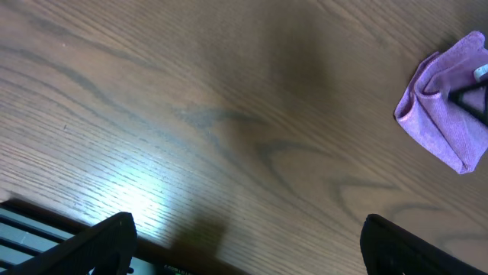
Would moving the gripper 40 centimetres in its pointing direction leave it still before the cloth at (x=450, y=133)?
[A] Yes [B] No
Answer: [B] No
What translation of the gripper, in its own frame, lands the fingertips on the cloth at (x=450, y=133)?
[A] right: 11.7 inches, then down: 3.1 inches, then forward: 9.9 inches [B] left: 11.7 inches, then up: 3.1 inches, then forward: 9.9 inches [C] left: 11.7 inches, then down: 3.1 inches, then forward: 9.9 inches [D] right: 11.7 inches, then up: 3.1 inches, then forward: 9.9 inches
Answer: [A] right: 11.7 inches, then down: 3.1 inches, then forward: 9.9 inches
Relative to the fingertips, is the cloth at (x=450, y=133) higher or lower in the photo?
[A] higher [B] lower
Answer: [A] higher
